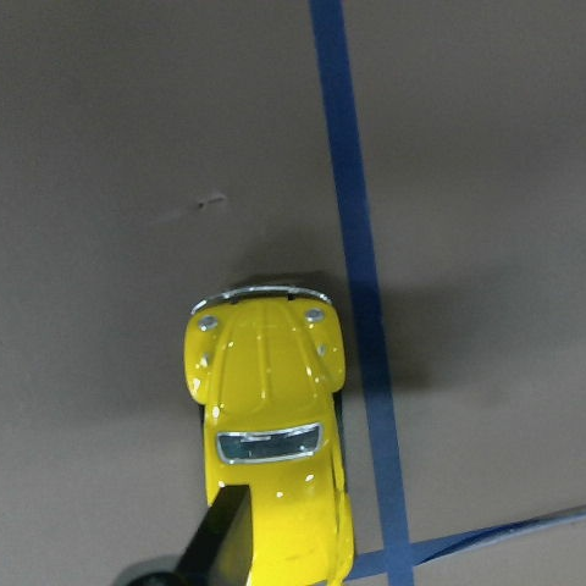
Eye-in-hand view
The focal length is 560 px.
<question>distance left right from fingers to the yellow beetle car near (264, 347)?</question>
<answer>Left 45 mm.</answer>
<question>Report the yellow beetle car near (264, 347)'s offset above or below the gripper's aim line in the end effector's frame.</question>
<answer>Up 41 mm.</answer>
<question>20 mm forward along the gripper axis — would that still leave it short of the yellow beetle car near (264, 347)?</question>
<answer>No.</answer>
